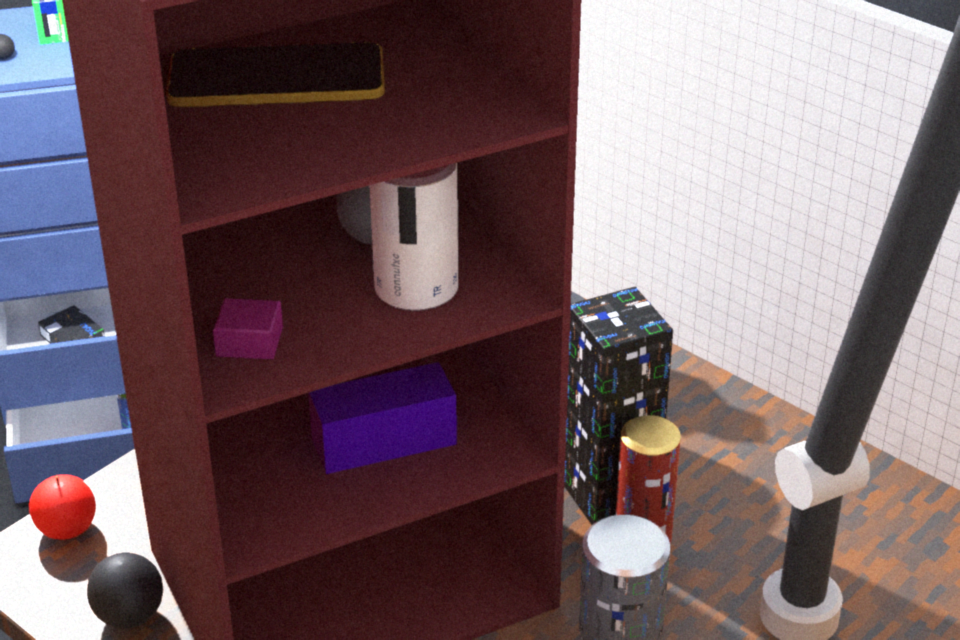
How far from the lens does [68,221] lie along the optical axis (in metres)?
2.772

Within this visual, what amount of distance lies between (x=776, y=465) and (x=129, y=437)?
5.137ft

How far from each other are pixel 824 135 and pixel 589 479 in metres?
0.384

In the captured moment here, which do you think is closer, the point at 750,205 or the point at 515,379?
the point at 515,379

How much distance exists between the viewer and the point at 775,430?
175.5cm

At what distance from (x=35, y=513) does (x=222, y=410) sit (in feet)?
1.400

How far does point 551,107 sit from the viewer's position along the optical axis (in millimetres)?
1275

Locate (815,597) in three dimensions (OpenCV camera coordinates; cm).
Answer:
(29.0, 24.0, 150.7)

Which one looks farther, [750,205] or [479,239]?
[750,205]

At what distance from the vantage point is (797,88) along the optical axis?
5.232ft

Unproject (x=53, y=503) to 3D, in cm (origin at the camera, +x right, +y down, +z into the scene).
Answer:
(-39.2, 16.9, 159.8)

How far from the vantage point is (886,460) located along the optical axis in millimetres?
1718

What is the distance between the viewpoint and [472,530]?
1.631 metres

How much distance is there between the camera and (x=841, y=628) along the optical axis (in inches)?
60.66

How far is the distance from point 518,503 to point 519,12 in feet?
1.589

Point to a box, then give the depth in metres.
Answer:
(611, 389), 1.541 metres

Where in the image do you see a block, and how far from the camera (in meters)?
[248,328], 1.292 meters

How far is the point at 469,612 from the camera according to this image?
1.548 metres

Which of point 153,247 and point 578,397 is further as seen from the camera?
point 578,397
